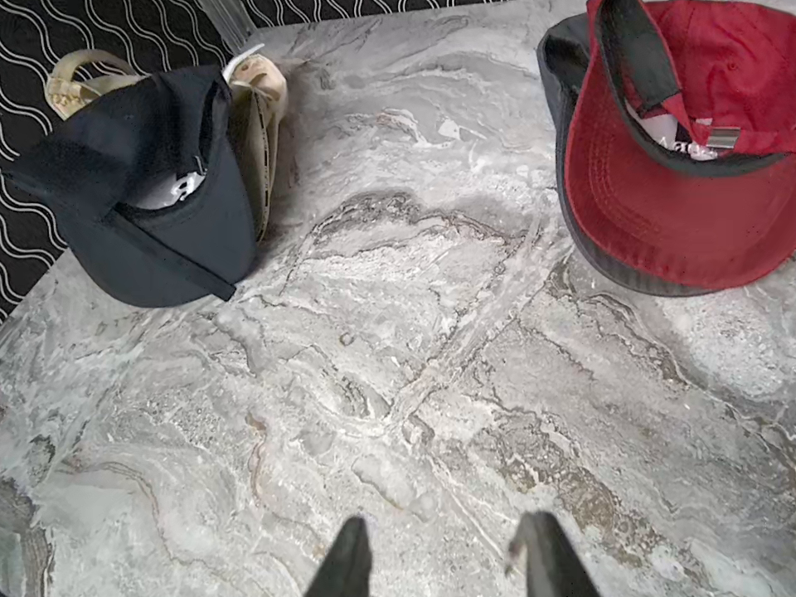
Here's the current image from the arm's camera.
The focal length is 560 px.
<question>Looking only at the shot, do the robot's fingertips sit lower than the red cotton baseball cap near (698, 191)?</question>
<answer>Yes.</answer>
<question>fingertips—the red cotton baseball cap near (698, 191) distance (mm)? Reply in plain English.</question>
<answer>Measured from the fingertips, the red cotton baseball cap near (698, 191) is 360 mm away.</answer>
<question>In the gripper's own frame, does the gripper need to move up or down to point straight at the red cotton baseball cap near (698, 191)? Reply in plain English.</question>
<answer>To aim directly at the red cotton baseball cap near (698, 191), the end effector must shift, in its own frame, down.</answer>
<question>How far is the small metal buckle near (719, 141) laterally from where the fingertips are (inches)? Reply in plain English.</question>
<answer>Centering the tool tip on the small metal buckle near (719, 141) calls for a sideways translation of 7.6 in right.</answer>
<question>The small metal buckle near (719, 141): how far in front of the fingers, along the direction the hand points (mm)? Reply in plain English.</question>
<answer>Looking down the gripper's axis, the fingertips are behind the small metal buckle near (719, 141) by 334 mm.</answer>
